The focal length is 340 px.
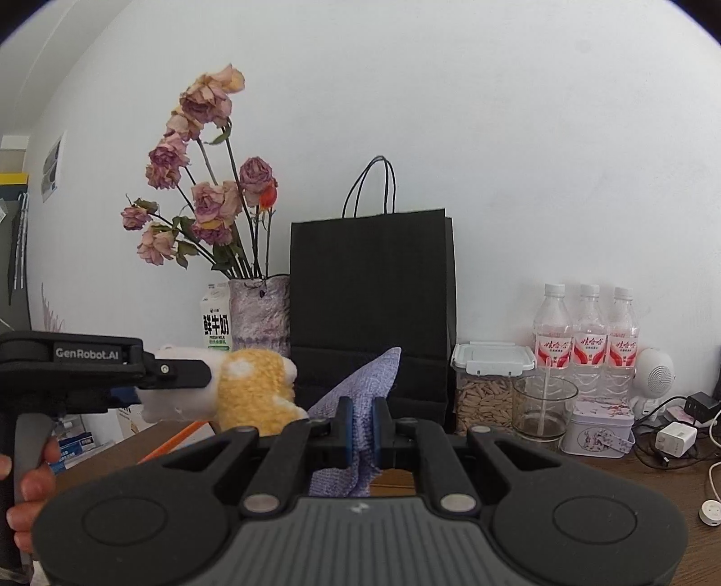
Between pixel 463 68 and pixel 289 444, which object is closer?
pixel 289 444

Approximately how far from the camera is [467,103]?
1.528 feet

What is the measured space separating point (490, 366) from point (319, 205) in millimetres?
416

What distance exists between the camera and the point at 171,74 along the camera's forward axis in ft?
2.317

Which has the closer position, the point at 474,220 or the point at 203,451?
the point at 203,451

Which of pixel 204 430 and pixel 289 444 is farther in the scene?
pixel 204 430

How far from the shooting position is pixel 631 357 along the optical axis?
0.395 m

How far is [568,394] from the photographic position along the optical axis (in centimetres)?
36.5

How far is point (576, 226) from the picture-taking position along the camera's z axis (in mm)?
443

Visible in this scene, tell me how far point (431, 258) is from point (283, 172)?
1.261ft

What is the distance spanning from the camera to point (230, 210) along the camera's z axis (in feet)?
1.496

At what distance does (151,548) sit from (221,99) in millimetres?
444

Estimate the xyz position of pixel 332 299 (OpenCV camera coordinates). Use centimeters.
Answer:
(-4.4, -3.9, 50.3)

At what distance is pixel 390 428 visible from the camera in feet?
0.328

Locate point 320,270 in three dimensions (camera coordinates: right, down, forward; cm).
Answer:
(-6.3, -8.4, 50.6)

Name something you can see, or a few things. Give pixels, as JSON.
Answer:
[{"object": "glass", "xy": [543, 408]}]

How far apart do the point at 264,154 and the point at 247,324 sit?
14.46 inches

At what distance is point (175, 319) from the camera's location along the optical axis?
0.812 m
